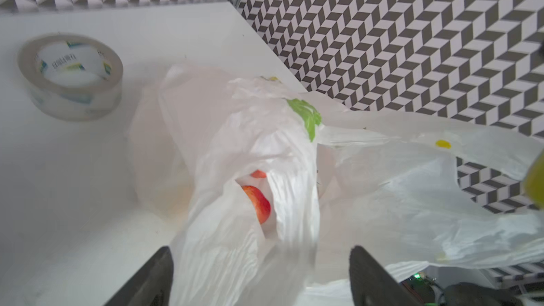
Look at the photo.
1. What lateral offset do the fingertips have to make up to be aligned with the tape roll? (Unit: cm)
The horizontal offset in the image from the tool tip to the tape roll is 26.0 centimeters left.
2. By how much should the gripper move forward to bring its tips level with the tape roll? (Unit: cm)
Measured along the approach axis, the fingertips are short of the tape roll by 26.8 centimeters.
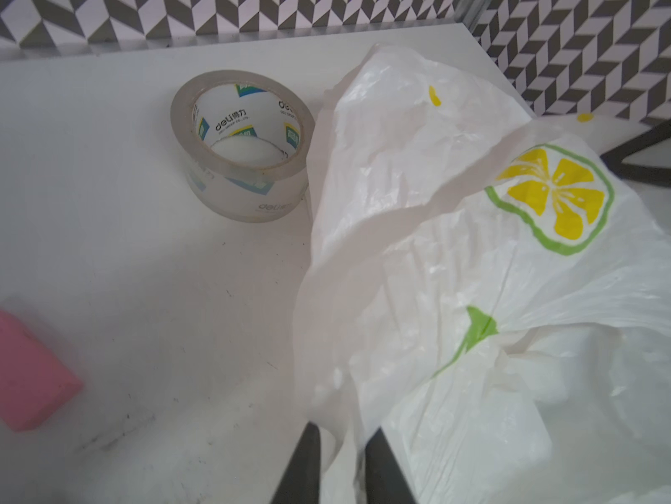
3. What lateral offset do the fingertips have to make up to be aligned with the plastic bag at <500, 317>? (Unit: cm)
The horizontal offset in the image from the tool tip to the plastic bag at <500, 317> is 6.9 centimeters right.
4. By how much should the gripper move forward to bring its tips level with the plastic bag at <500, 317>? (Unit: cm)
Measured along the approach axis, the fingertips are short of the plastic bag at <500, 317> by 3.3 centimeters.
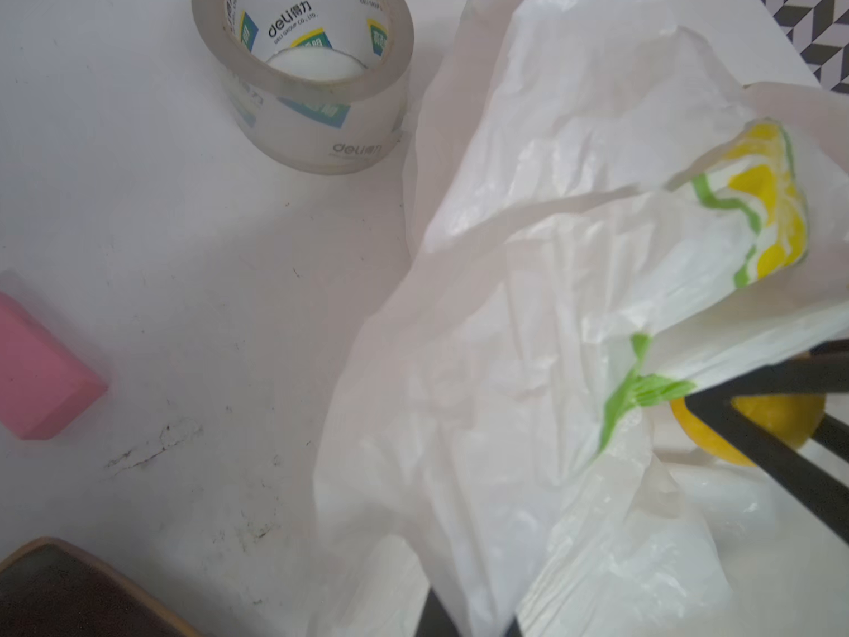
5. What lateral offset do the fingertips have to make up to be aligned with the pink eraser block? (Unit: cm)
The horizontal offset in the image from the tool tip to the pink eraser block is 17.6 centimeters left.
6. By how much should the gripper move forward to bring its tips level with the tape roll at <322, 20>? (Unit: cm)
Measured along the approach axis, the fingertips are short of the tape roll by 21.3 centimeters.
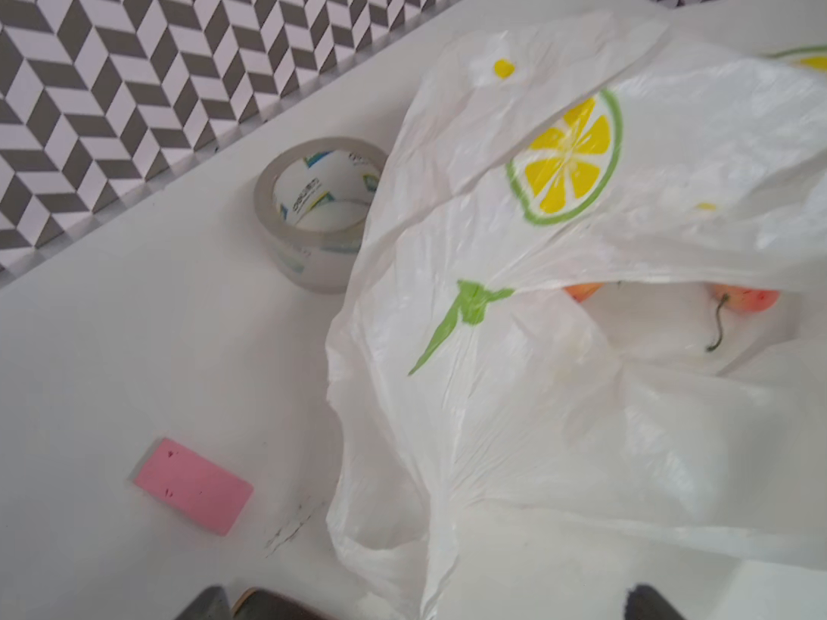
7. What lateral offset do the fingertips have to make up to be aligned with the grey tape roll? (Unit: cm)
The horizontal offset in the image from the tool tip to the grey tape roll is 6.8 centimeters left.
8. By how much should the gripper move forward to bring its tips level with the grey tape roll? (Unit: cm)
Measured along the approach axis, the fingertips are short of the grey tape roll by 33.4 centimeters.
